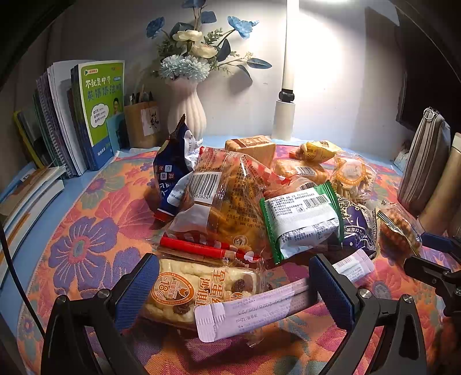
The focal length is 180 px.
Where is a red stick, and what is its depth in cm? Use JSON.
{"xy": [196, 249], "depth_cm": 12.7}
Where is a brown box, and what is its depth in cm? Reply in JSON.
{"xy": [253, 147], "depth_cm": 24.9}
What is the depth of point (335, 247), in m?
0.130
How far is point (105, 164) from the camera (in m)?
0.347
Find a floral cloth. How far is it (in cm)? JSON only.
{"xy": [86, 225], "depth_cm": 17.6}
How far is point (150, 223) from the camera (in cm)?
19.1
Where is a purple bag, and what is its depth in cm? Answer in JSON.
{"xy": [357, 225], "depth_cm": 13.2}
